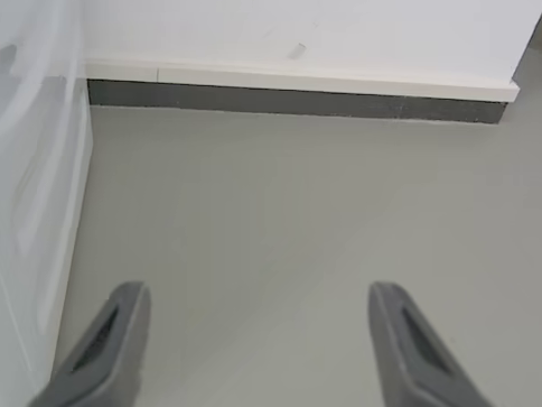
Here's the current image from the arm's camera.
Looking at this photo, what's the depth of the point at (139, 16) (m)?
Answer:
I'd say 0.823 metres.
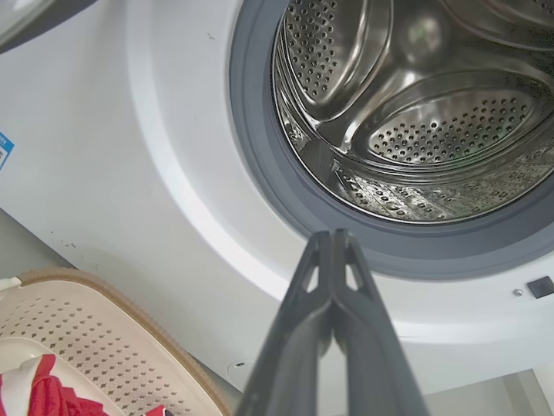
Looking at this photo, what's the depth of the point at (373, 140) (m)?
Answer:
I'd say 0.731 metres.
